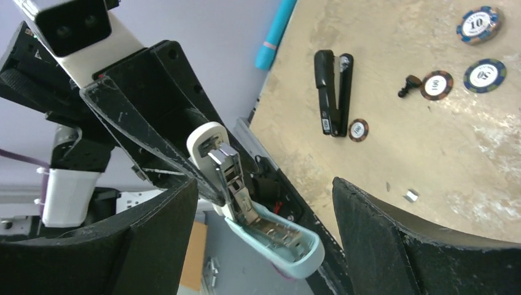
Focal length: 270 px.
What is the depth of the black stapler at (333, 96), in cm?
46.3
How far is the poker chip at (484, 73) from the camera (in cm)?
33.1
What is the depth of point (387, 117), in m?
0.411
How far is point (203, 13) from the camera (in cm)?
62.1
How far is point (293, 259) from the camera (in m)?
0.164
